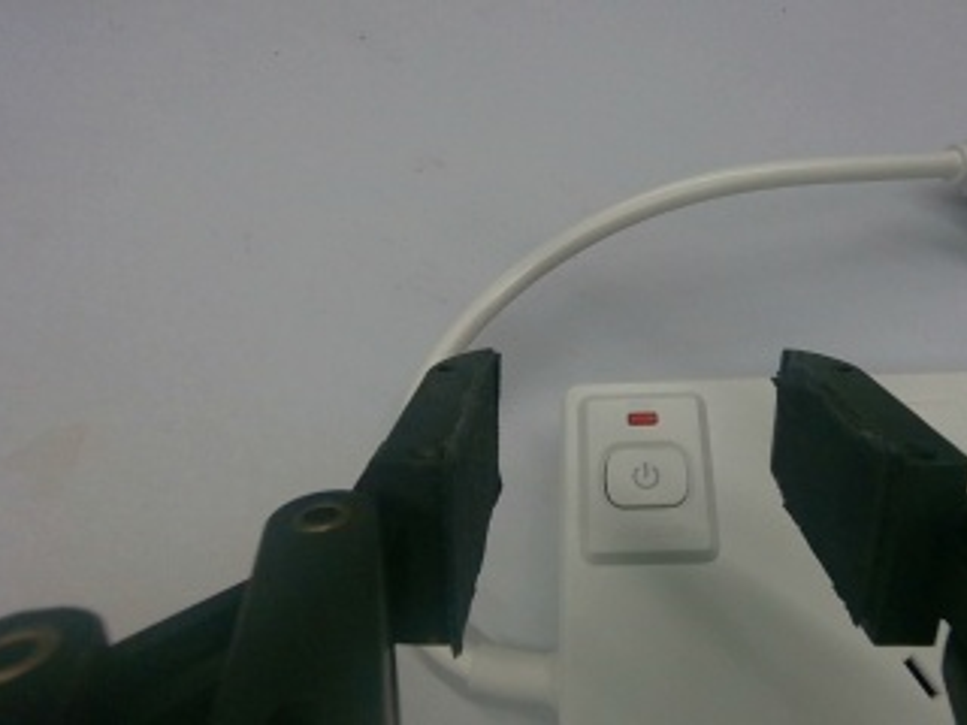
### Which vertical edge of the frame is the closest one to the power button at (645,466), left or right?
right

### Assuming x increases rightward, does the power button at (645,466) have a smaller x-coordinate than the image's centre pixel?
no

